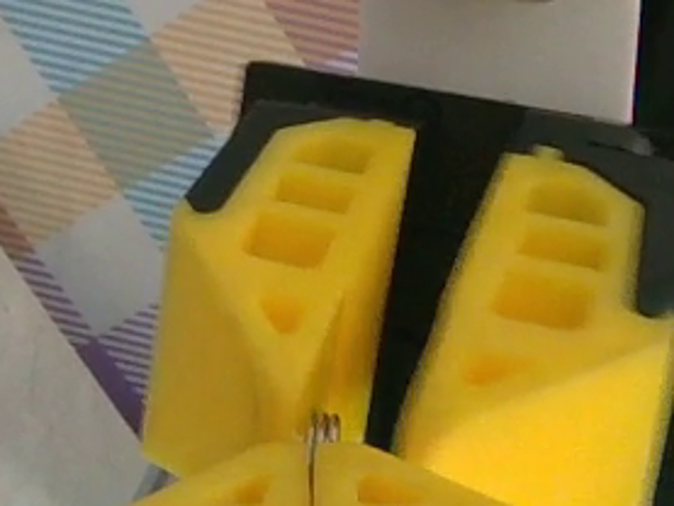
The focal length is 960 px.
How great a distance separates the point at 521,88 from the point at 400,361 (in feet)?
0.176

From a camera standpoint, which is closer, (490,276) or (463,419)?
(463,419)

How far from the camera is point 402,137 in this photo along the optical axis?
0.472 ft

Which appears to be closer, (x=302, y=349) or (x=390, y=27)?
(x=302, y=349)

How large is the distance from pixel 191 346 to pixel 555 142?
0.227ft

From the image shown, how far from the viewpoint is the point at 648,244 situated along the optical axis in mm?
124

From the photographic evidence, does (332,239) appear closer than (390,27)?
Yes

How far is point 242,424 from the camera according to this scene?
10.3 centimetres

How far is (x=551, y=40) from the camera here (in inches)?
6.58

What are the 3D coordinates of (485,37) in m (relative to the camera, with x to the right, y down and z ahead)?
(0.027, -0.039, 0.170)

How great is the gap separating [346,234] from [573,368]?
34 mm

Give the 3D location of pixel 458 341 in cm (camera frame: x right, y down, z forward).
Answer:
(1.3, 0.9, 10.3)

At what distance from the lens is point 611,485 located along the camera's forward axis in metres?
0.105

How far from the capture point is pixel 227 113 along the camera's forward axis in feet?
2.319

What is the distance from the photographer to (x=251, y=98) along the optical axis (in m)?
0.166

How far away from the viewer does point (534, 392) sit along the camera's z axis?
0.318 ft

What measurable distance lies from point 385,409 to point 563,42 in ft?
0.233

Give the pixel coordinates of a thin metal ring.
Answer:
[324, 426]
